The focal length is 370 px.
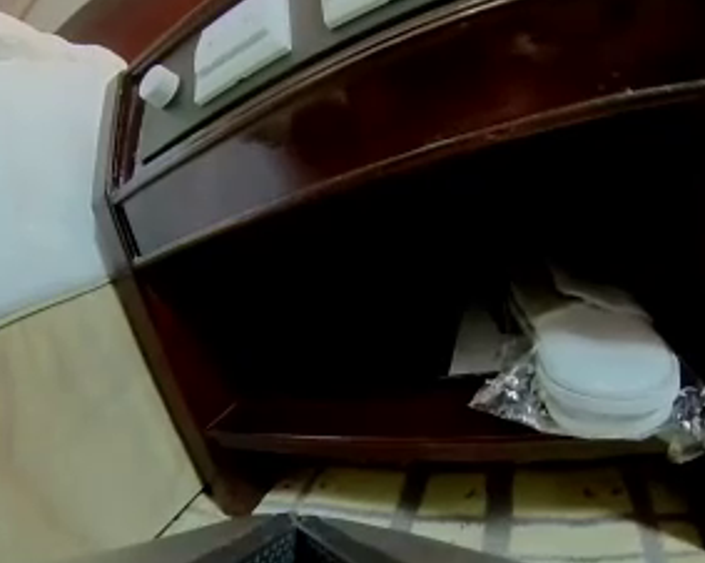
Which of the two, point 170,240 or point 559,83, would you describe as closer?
point 559,83

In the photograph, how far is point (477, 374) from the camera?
32.4 centimetres

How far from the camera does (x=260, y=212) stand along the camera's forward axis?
0.256 metres

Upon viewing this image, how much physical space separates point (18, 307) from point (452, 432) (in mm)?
375

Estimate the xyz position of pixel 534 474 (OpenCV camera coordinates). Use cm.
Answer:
(18.3, 18.1, 32.8)

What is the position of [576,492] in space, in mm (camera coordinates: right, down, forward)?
(209, 182, 291)

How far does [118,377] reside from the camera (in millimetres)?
331

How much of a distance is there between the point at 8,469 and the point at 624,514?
515 millimetres

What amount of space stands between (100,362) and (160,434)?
0.109 m

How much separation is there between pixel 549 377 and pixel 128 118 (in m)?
0.422

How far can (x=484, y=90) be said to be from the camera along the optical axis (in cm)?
19.2

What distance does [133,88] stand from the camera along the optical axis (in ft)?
1.113

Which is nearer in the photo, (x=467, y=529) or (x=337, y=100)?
(x=337, y=100)

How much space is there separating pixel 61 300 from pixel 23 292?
1.50 inches

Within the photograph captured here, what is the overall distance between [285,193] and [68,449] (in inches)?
11.77

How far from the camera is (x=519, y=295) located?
34.5 centimetres

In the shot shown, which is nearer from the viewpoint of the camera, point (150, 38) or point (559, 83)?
point (559, 83)

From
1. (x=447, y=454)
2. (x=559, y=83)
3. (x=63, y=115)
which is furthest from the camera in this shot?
(x=63, y=115)

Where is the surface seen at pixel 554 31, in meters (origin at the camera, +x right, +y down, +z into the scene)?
(0.106, -0.129, 0.171)

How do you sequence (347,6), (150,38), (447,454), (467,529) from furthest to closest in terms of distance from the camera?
(150,38) > (467,529) > (447,454) > (347,6)

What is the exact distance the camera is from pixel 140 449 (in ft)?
1.094

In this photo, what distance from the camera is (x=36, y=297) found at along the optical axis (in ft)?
0.887

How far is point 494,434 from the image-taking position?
9.56 inches
